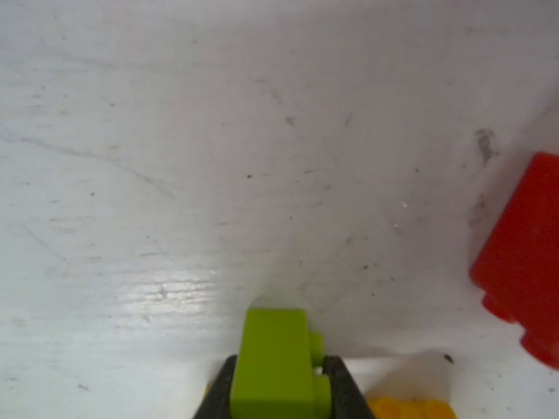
Measured from the camera, the farther of the spot at pixel (x=81, y=263) and the small green brick at (x=272, y=400) is the spot at pixel (x=81, y=263).
The small green brick at (x=272, y=400) and the spot at pixel (x=81, y=263) are 2.7 inches apart.
Depth-wise, the spot at pixel (x=508, y=382) exceeds the spot at pixel (x=526, y=95) by 1.1 inches.
